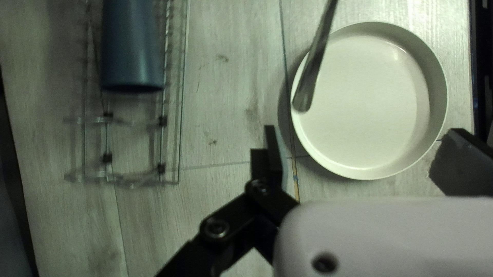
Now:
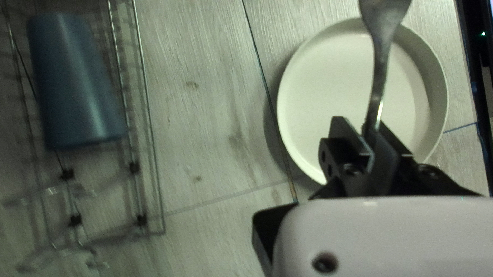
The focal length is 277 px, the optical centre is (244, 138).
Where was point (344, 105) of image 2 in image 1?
[352, 99]
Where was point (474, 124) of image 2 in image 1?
hidden
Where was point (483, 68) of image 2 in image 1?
[488, 89]
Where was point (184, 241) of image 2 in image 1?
[192, 193]
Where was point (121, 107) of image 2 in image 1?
[162, 66]
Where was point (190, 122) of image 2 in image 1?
[216, 91]
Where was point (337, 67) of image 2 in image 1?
[351, 64]
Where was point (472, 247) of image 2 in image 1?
on the gripper
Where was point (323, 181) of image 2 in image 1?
[324, 164]
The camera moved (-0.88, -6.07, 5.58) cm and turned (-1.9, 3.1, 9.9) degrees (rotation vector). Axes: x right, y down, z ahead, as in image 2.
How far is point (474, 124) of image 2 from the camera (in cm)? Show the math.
Match in image 1: hidden, so can't triangulate
Depth ≈ 43.5 cm
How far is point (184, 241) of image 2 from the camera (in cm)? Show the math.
Match in image 1: (192, 193)
Lens distortion: small
Corrected for the turn = (192, 193) rotated by (1.9, -3.1, -9.9) degrees = (186, 194)
Disparity in y = 194 - 241 = -47 px
Pixels from centre = 194 - 138 = 56 px
Depth = (focal length · move down - pixels from centre · move ahead) / disparity = (277 · (-6.07) - 56 · 5.58) / (-47) = (-1681.39 - 312.48) / (-47) = -1993.87 / (-47) = 42.4 cm
